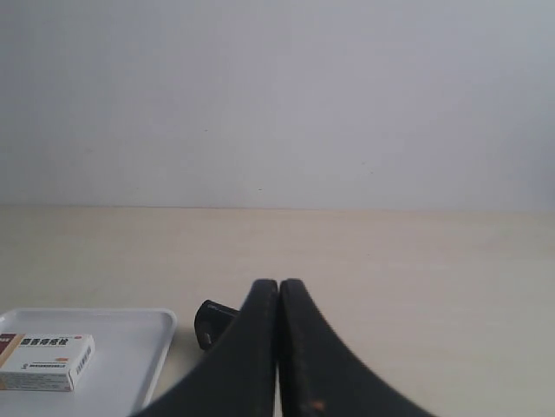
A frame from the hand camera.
How far are pixel 139,281 and pixel 28,205 from each other?
A) 56.5 cm B) 80.6 cm C) 39.6 cm
Answer: C
what depth is pixel 98,313 at
A) 60.0 cm B) 99.9 cm
Answer: A
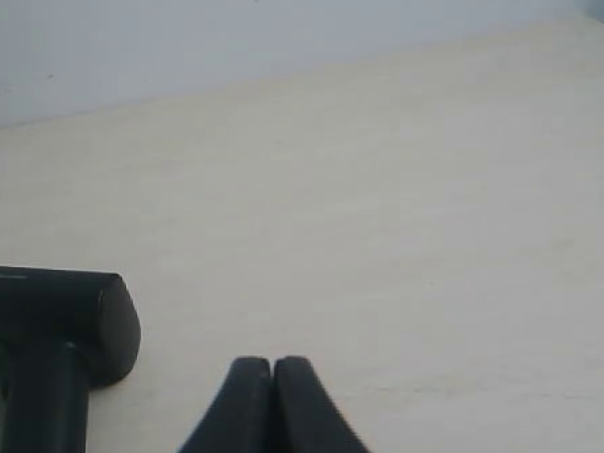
How far are pixel 329,418 and pixel 212,229 from each other?
A) 184.5 cm B) 17.8 cm C) 38.8 cm D) 84.6 cm
Answer: C
what depth is pixel 265,120 at
A) 60.9 cm B) 40.2 cm
Answer: A
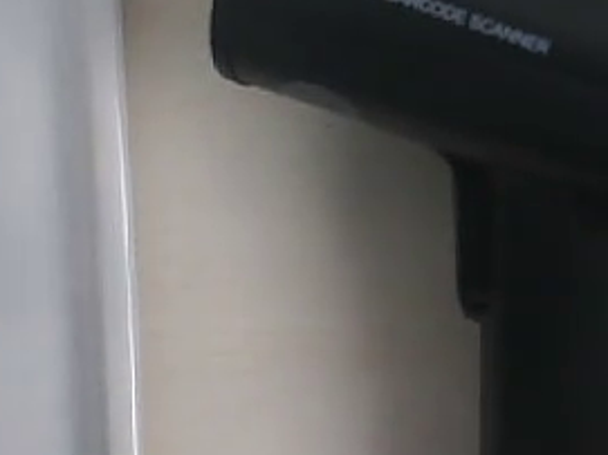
How far are pixel 86,48 and pixel 317,404 from each other?
A) 4.1 cm B) 8.9 cm C) 19.2 cm
Answer: B
what depth is pixel 591,440 at
A) 26.7 cm B) 18.4 cm
Answer: B
